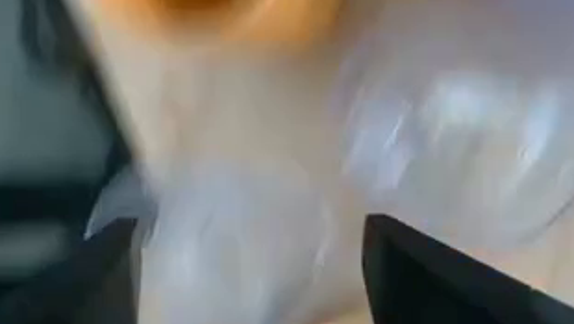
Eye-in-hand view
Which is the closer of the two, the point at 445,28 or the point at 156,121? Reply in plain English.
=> The point at 445,28.
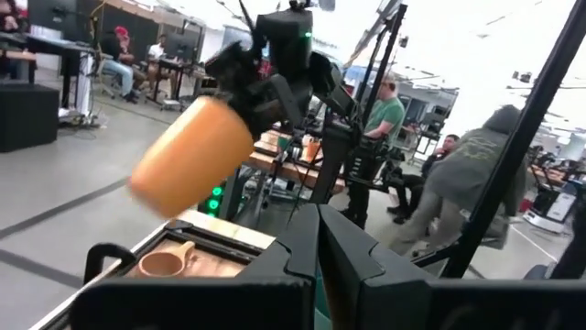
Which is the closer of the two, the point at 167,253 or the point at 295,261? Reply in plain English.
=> The point at 295,261.
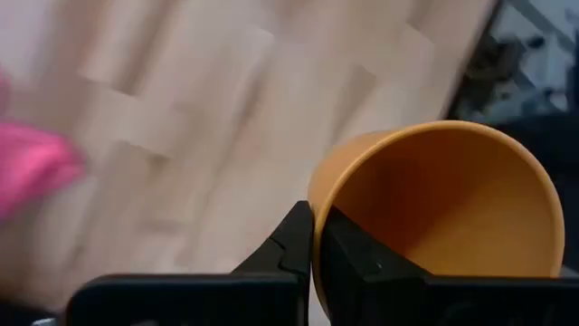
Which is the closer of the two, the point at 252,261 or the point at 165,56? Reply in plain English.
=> The point at 252,261.
